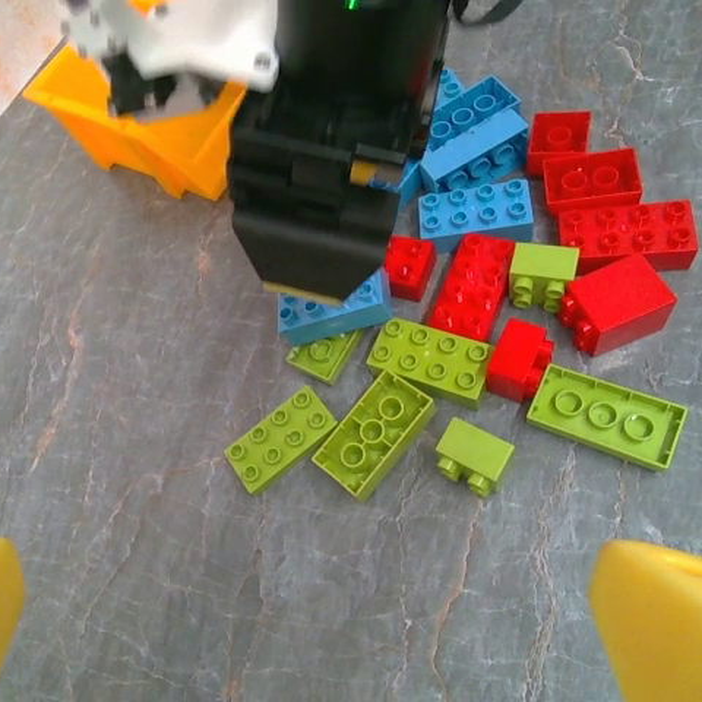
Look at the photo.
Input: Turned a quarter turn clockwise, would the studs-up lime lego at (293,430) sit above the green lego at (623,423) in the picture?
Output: yes
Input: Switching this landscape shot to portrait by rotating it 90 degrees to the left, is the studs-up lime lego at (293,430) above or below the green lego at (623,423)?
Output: below
